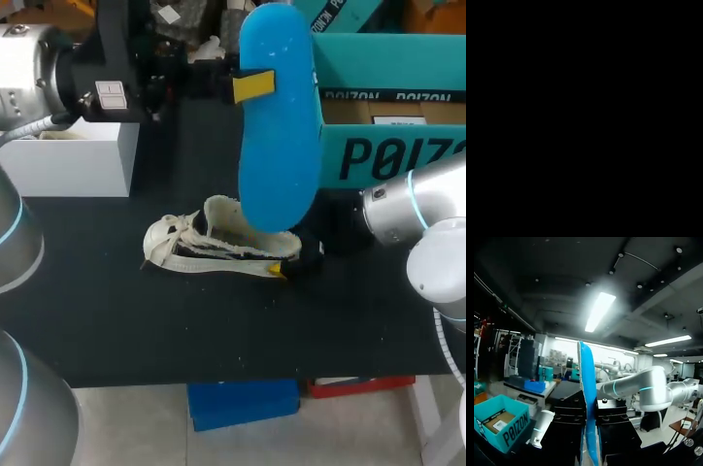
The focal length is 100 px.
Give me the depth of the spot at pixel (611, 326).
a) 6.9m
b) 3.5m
b
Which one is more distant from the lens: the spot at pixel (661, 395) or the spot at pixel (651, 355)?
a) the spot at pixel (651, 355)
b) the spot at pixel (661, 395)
a
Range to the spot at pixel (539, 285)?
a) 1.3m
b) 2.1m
b
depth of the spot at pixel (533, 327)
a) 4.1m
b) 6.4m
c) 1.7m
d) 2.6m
a
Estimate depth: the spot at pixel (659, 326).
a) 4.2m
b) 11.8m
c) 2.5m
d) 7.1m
c
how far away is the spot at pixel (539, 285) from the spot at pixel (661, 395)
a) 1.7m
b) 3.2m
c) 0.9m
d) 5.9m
b
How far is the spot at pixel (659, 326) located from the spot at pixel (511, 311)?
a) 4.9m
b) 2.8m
a
